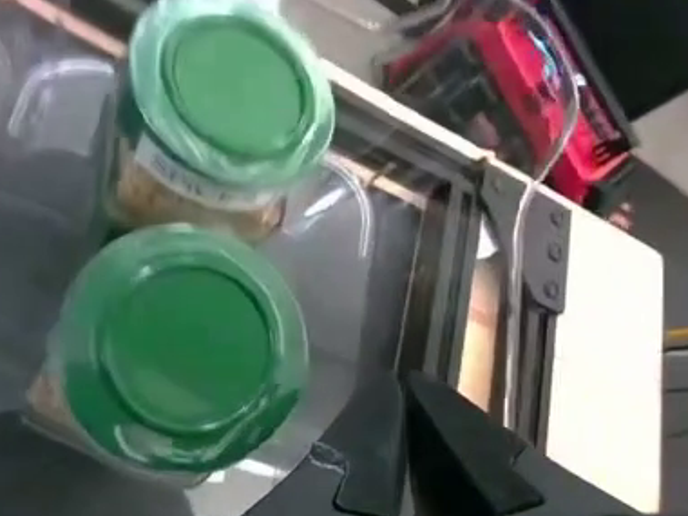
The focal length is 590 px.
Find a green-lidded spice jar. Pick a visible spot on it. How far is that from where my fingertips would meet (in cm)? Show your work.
Where the fingertips would meet: at (414, 400), depth ≈ 10.9 cm
Green-lidded spice jar: at (225, 102), depth ≈ 12.0 cm
Forward = object depth - fingertip depth = 12.0 - 10.9 = 1.1 cm
Right of the fingertips ≈ -3.7 cm
Down from the fingertips ≈ -5.9 cm
Distance = √(forward² + right² + down²) = √(1.1² + (-3.7)² + (-5.9)²) = 7.1 cm
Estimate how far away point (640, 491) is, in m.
0.319
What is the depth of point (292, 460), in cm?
22.6
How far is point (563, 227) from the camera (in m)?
0.309
